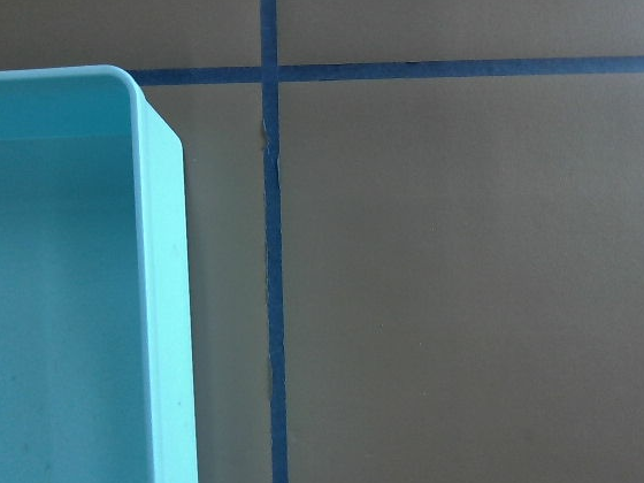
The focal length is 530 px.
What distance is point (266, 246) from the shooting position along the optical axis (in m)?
0.340

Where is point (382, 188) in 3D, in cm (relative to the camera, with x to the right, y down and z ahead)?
(3.8, -3.4, 33.8)

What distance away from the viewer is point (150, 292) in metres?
0.241

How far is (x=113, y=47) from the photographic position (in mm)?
338

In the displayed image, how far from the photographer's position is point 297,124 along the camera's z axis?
338mm

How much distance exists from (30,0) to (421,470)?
390 mm

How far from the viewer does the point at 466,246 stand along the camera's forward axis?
33.8 centimetres

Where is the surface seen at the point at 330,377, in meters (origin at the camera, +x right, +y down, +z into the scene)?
(0.006, 0.088, 0.341)

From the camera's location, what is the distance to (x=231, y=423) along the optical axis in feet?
1.123

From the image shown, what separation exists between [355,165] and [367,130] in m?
0.023

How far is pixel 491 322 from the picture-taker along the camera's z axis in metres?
0.339

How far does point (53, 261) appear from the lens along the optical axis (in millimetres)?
340

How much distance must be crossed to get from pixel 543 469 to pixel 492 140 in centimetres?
21.5

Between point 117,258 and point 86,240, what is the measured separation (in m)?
0.022

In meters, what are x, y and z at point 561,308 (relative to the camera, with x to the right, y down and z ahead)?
(0.154, 0.043, 0.338)

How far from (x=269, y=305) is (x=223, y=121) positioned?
12.1 cm

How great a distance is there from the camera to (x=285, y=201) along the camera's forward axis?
1.114 feet

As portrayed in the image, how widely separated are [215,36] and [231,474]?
0.280m
